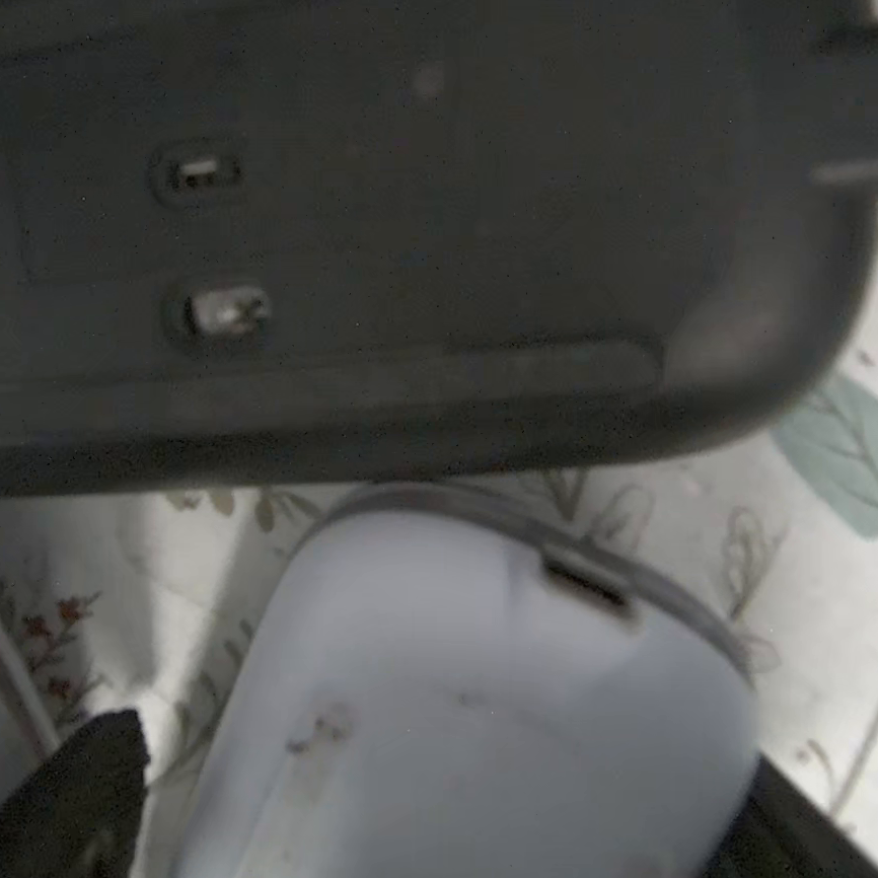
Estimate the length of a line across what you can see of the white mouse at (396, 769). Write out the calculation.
Real span ≈ 5.2 cm
Edge pixels: (225, 708), (691, 876)
Span in the image = √((691 − 225)² + (876 − 708)²) = 495 px
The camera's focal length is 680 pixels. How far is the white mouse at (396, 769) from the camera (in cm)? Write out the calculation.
Depth = focal length × real span / span in the image = 680 × 5.2 / 495 = 7.1 cm
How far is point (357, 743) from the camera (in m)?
0.071
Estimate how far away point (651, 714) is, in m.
0.066
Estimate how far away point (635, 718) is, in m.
0.066
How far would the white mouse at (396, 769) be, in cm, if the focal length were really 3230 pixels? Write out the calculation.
Depth = focal length × real span / span in the image = 3230 × 5.2 / 495 = 33.9 cm
